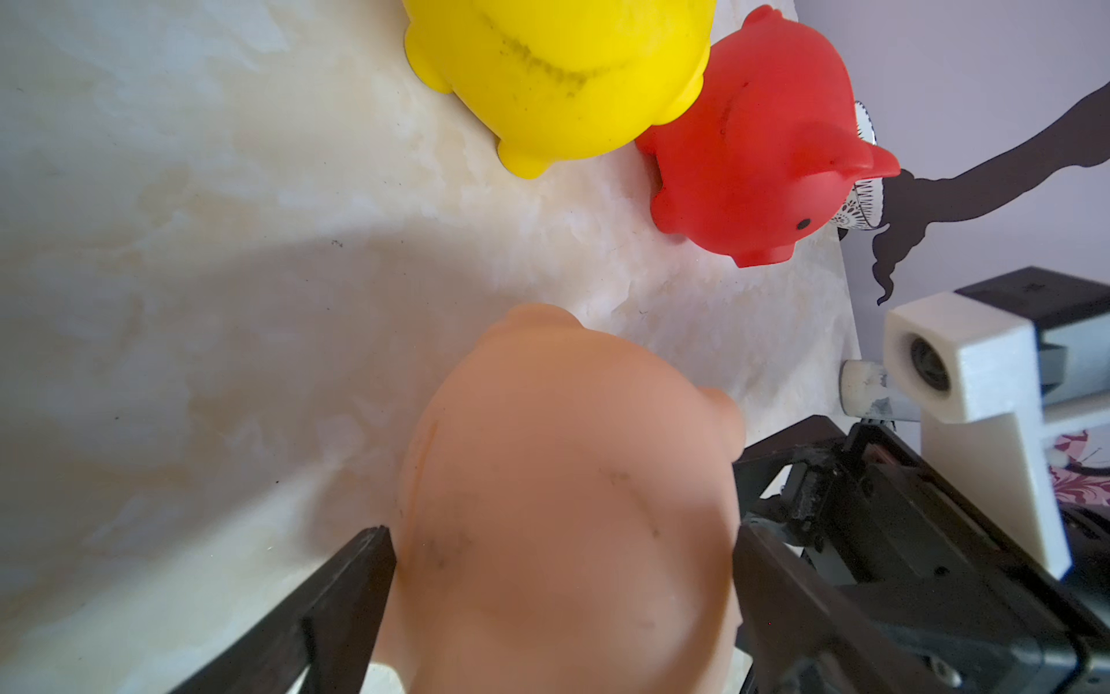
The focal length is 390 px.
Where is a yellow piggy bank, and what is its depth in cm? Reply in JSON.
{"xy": [568, 73], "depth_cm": 12.0}
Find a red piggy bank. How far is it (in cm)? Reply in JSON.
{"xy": [761, 157], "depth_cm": 18.9}
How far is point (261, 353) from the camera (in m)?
0.122
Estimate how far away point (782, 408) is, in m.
0.366
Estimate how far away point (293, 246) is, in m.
0.129
